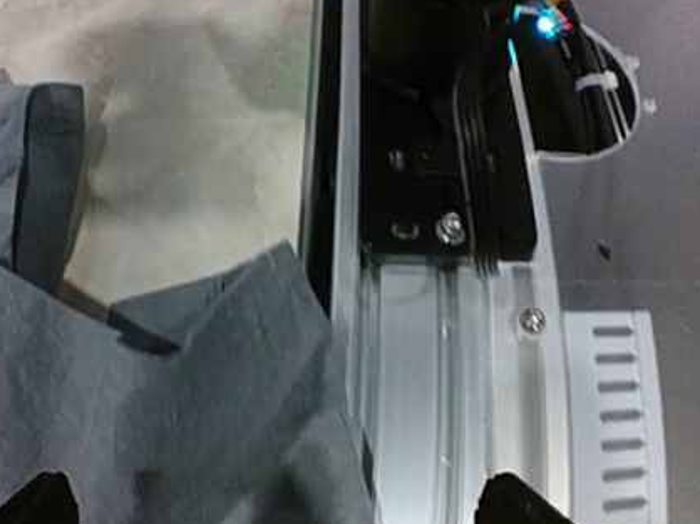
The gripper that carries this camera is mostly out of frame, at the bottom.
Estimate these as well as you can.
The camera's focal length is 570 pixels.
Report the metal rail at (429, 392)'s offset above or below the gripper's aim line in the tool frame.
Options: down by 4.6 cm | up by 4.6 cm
down by 4.6 cm
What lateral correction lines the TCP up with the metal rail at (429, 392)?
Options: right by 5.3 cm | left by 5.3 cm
right by 5.3 cm
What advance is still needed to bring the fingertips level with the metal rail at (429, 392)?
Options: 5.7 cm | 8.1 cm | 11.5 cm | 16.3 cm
8.1 cm
